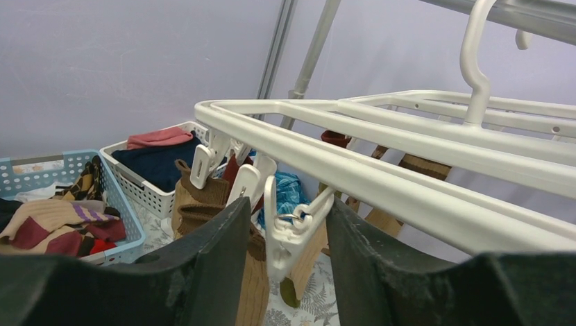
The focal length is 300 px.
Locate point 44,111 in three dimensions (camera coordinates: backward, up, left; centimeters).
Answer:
(-68.1, 11.8, 55.9)

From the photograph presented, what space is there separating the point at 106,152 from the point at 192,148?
0.669ft

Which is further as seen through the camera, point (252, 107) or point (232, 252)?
point (252, 107)

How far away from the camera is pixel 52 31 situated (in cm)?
60.8

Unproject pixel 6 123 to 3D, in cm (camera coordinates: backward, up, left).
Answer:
(-65.9, 8.8, 62.3)

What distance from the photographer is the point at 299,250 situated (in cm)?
14.3

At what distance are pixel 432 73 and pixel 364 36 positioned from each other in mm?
177

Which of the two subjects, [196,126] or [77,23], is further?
[196,126]

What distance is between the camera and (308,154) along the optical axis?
0.140 metres

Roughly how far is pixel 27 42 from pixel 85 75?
10.9 cm

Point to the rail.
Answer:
(380, 175)

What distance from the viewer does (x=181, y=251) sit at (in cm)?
8.1

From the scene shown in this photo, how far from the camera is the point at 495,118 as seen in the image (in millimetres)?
280

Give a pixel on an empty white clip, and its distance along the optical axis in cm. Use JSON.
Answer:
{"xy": [290, 234], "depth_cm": 14.5}

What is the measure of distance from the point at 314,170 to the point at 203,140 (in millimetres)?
763

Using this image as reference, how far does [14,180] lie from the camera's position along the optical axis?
0.575m

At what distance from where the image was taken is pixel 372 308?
6.7 centimetres

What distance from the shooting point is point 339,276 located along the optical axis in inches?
4.41
